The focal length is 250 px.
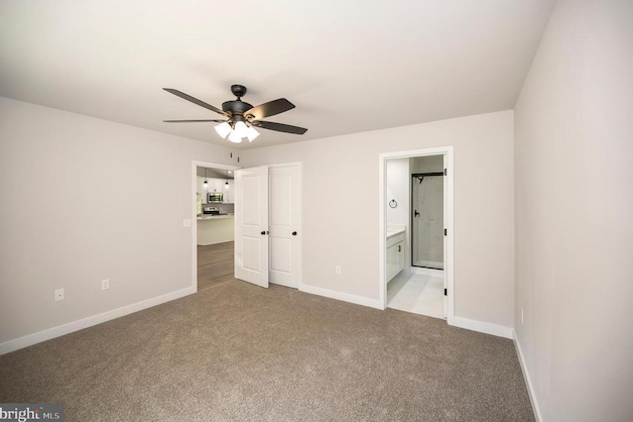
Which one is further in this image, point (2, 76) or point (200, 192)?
point (200, 192)

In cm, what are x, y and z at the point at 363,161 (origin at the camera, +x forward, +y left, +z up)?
(368, -68, 73)

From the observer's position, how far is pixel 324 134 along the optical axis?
12.5 ft

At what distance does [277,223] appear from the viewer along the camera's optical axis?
15.2 feet

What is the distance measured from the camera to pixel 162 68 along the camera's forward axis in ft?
6.31

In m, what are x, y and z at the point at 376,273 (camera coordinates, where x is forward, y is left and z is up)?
(3.60, -0.86, -0.89)

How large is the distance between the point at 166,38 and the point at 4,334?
326cm

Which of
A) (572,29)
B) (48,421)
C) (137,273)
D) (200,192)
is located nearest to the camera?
(572,29)

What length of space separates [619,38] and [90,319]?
4.67 metres

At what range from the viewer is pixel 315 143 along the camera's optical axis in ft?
13.4

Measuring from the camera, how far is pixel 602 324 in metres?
0.87

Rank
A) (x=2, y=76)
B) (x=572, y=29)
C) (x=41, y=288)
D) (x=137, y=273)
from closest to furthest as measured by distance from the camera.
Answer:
(x=572, y=29)
(x=2, y=76)
(x=41, y=288)
(x=137, y=273)

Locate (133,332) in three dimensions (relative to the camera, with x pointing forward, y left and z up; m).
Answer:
(2.87, 2.09, -1.38)

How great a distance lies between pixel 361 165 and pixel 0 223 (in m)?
4.03

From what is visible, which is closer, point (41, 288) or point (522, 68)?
point (522, 68)

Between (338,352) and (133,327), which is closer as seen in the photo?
(338,352)

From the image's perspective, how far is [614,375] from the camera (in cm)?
80

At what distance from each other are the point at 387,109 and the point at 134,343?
3.68m

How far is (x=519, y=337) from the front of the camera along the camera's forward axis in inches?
93.8

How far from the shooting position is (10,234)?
253 cm

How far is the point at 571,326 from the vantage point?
1131 mm

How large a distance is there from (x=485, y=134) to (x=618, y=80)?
236 cm

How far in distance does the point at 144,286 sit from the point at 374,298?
3.27m
